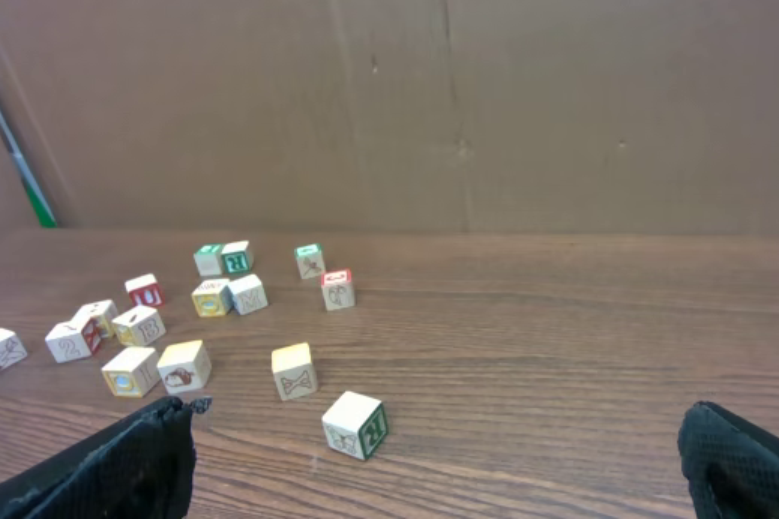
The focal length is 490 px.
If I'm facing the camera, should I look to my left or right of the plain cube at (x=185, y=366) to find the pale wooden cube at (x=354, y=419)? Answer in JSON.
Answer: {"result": "left"}
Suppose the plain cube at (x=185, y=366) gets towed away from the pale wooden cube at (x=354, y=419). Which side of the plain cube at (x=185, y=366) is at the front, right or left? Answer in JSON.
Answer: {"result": "left"}
